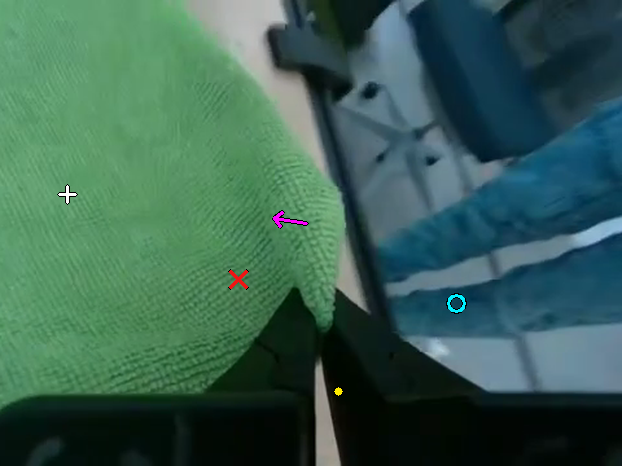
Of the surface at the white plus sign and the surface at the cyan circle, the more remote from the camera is the surface at the cyan circle.
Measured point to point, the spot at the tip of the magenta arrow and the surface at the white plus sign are 2.8 inches apart.
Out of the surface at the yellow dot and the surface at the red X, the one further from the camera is the surface at the red X.
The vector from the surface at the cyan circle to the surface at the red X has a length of 42.5 inches.
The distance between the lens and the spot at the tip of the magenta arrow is 5.0 inches.
